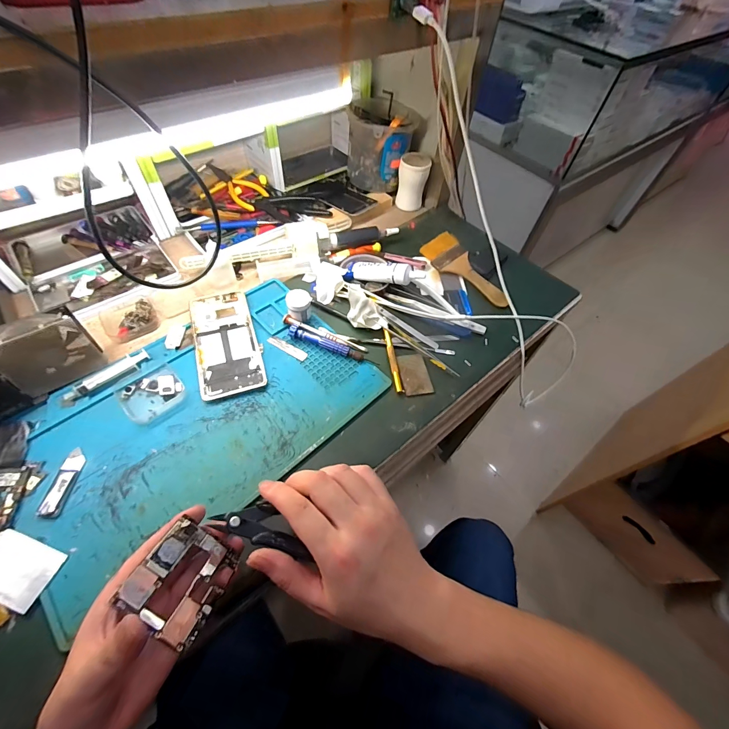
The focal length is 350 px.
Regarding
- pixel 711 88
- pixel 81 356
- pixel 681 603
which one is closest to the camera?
pixel 81 356

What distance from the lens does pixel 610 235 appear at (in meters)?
2.122

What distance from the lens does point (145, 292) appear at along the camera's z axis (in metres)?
0.498

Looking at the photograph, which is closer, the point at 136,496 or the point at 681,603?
the point at 136,496

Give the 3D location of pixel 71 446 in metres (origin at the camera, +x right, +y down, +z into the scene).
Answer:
(-0.312, 0.087, 0.370)

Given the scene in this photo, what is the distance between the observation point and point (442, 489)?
3.754 feet

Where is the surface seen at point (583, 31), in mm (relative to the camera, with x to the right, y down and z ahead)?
(628, -953, 997)

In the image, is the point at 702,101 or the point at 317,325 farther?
the point at 702,101

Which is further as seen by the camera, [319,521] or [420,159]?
[420,159]

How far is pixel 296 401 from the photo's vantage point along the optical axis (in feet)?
1.374

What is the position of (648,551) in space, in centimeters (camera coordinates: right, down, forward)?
(76.5, 50.5, 93.9)

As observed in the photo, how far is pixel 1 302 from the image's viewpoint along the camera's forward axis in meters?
0.467

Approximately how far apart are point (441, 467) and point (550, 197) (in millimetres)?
932

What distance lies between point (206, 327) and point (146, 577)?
305mm

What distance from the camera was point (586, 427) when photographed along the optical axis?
159.7cm

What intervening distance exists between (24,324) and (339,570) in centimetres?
38.3

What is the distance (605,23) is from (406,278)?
1124 mm

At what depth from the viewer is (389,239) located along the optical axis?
1.911 ft

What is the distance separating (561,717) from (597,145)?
4.354 feet

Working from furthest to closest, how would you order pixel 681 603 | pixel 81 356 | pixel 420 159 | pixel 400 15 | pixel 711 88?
pixel 711 88, pixel 681 603, pixel 420 159, pixel 81 356, pixel 400 15

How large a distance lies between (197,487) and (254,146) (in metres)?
0.576

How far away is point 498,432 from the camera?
3.986 ft

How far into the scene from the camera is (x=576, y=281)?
179.5cm
